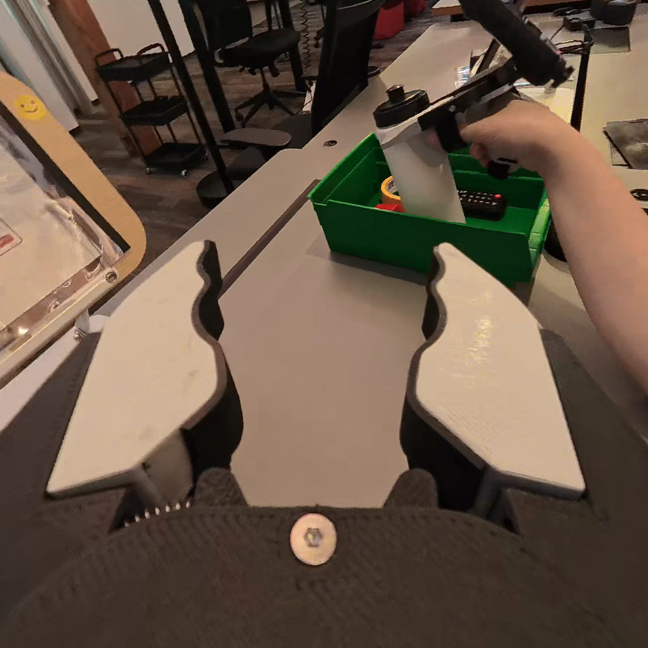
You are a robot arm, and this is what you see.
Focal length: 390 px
Operator: the depth at the black remote at (x=481, y=204)? In centimetres, please. Answer in a sentence.
Robot: It's roughly 56.0 centimeters from the lens.
Operator: the depth at point (x=459, y=415)? In centimetres, please. Answer in a sentence.
Robot: It's roughly 7.3 centimeters from the lens.
Operator: the depth at the bottle at (x=421, y=177)? In centimetres, please. Answer in a sentence.
Robot: It's roughly 43.8 centimeters from the lens.
Operator: the depth at point (x=376, y=258)? In centimetres, please. Answer in a sentence.
Robot: It's roughly 55.3 centimeters from the lens.
Operator: the depth at point (x=538, y=277)? In centimetres, please. Answer in a sentence.
Robot: It's roughly 48.8 centimeters from the lens.
Operator: the depth at point (x=329, y=179)? In centimetres, please. Answer in a sentence.
Robot: It's roughly 54.3 centimeters from the lens.
